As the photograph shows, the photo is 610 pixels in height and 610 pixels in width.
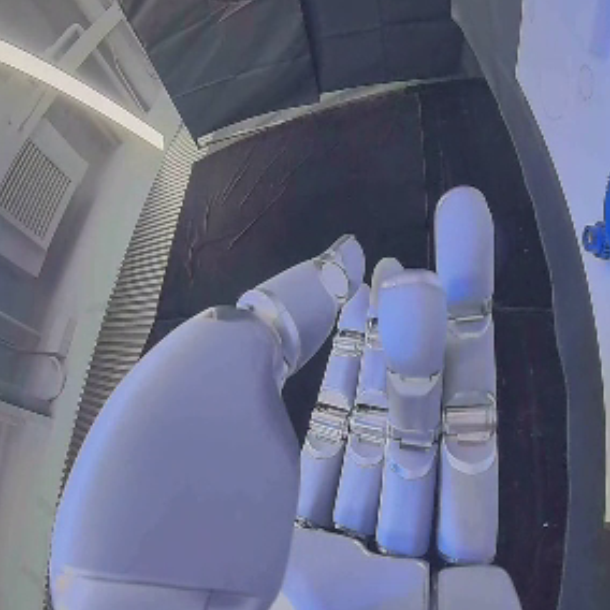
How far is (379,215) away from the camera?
0.873 metres

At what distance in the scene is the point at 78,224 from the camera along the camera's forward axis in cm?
153.0

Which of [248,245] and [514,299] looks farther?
[248,245]

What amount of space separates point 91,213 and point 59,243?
274 mm

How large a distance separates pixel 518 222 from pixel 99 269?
5.912ft

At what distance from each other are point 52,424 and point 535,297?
1.918 m

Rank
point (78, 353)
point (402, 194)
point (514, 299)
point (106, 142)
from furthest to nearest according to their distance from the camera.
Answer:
point (106, 142) → point (78, 353) → point (402, 194) → point (514, 299)

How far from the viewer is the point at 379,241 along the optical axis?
84.2 cm

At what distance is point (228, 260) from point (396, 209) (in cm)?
57.4

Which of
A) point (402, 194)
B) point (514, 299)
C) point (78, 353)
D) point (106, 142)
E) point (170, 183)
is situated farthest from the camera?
point (106, 142)

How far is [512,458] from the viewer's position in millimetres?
552

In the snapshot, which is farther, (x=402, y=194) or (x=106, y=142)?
(x=106, y=142)

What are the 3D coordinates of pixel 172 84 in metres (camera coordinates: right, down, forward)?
(-0.551, -0.795, 1.092)

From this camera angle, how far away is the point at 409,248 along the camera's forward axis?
0.801 metres

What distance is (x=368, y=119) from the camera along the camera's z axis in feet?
3.458

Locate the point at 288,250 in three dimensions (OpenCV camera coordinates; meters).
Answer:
(-0.050, -0.142, 0.940)

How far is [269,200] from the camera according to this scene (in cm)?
105.7

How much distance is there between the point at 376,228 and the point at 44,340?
5.857 ft

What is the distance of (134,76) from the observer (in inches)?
80.21

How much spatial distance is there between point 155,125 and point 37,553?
2.201 meters

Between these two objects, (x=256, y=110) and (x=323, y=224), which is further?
(x=256, y=110)

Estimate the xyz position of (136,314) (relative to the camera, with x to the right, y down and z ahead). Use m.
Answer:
(-0.704, 0.015, 1.100)

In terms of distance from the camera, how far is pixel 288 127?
1.194 m
